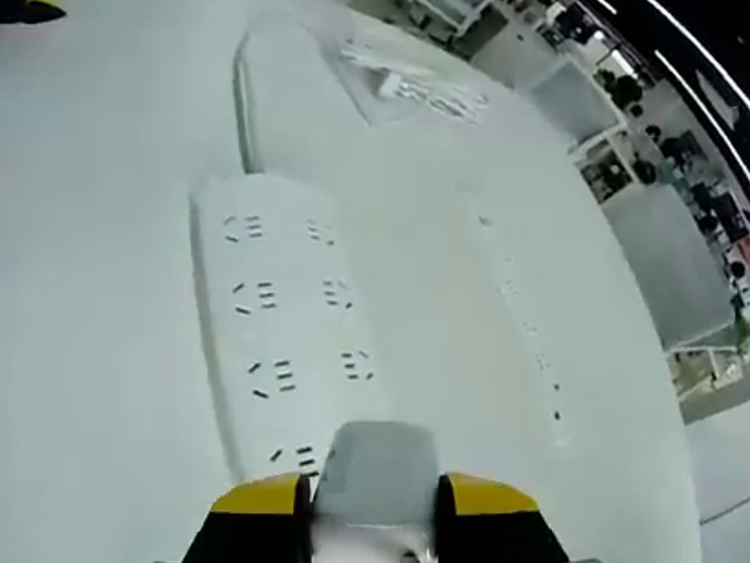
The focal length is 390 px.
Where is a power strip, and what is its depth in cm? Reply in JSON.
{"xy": [277, 320], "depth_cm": 19.4}
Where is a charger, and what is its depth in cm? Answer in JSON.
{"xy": [375, 472], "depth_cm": 10.1}
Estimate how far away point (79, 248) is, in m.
0.17
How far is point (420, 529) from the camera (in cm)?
8.4
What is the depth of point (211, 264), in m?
0.20
